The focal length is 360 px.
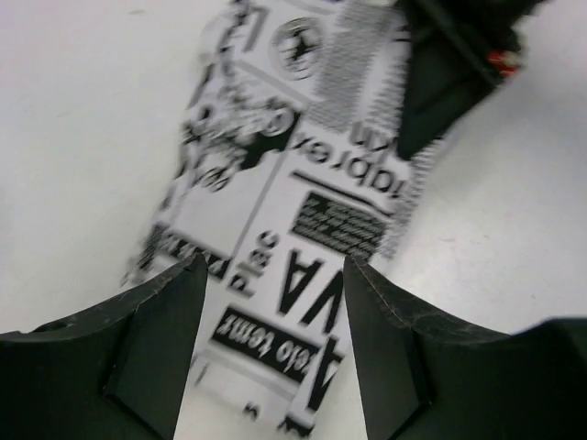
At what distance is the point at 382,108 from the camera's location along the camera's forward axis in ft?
0.915

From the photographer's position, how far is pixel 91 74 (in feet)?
1.120

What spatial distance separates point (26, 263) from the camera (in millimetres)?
315

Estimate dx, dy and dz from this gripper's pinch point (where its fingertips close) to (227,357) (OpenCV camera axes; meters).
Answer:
(-0.040, 0.086, 0.126)

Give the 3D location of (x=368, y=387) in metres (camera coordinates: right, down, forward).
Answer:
(0.024, 0.048, 0.106)

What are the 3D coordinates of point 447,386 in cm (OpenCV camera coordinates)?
(2.5, 2.5, 5.5)

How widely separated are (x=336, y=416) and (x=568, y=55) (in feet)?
1.300

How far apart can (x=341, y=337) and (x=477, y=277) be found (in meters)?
0.135

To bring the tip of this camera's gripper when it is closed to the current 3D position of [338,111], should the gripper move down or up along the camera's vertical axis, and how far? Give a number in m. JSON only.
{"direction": "up", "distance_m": 0.108}

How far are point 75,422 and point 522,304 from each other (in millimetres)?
345

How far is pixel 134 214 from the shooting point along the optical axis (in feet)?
1.052

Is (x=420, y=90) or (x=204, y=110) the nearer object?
(x=420, y=90)

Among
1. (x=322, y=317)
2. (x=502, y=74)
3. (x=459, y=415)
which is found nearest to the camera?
(x=459, y=415)

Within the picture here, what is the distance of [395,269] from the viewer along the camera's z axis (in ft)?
1.015

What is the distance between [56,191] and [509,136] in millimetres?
419

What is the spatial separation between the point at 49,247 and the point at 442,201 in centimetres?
35.2

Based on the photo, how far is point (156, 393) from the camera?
0.315 ft

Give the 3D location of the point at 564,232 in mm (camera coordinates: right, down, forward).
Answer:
(248, 8, 318)

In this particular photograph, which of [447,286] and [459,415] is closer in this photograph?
[459,415]

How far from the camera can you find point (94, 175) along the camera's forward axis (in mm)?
326

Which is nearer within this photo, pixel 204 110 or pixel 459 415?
pixel 459 415

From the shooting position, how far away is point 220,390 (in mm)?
275

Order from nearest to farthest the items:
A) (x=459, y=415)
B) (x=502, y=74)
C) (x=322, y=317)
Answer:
(x=459, y=415) < (x=502, y=74) < (x=322, y=317)

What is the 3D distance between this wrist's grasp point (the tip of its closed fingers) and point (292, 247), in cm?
14.0

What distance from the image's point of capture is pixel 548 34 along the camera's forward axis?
34.5 cm

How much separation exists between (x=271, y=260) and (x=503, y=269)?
20.4 centimetres

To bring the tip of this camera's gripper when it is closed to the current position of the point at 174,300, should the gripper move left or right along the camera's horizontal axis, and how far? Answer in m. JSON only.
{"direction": "left", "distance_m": 0.029}
